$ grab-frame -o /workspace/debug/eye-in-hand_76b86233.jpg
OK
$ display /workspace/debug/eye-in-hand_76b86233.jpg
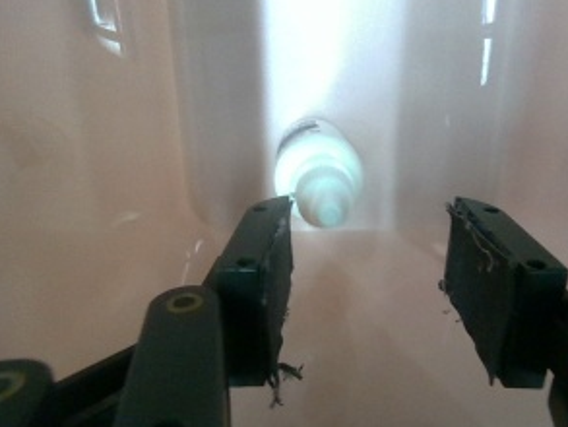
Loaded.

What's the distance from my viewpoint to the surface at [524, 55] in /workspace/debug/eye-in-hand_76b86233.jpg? The depth is 16.5 centimeters.
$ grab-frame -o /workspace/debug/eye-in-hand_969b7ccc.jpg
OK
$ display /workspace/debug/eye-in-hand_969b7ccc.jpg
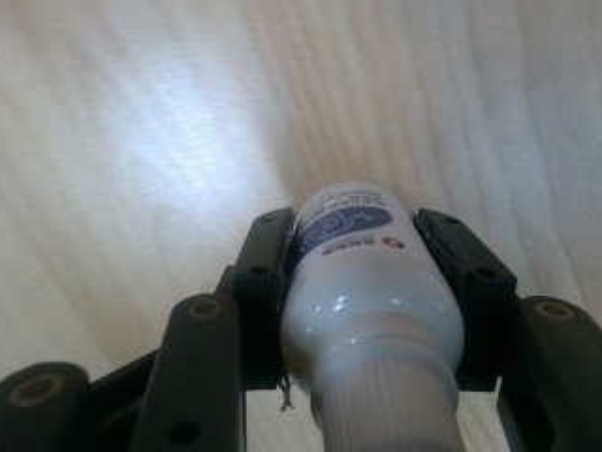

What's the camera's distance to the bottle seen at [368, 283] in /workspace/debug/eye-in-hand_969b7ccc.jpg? Estimated at 6.9 centimeters.
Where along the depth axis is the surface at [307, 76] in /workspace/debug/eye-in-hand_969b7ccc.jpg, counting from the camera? It's about 11.3 centimeters away.
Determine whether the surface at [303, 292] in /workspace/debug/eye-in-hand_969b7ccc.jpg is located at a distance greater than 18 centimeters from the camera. no
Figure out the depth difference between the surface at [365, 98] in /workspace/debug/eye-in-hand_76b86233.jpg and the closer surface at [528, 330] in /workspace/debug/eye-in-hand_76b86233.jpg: About 10.6 centimeters further away.
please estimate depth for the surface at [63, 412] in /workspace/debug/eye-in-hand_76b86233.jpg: The depth is 6.2 centimeters.
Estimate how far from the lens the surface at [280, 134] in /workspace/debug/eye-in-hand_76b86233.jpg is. That's 18.3 centimeters.
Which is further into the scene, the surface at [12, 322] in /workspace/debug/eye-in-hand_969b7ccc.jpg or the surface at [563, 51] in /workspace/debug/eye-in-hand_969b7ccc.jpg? I think the surface at [12, 322] in /workspace/debug/eye-in-hand_969b7ccc.jpg.
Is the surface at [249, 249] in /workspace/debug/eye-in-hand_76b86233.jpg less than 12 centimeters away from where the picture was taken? yes
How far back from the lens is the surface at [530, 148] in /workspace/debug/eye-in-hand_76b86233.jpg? It's about 17.9 centimeters away.
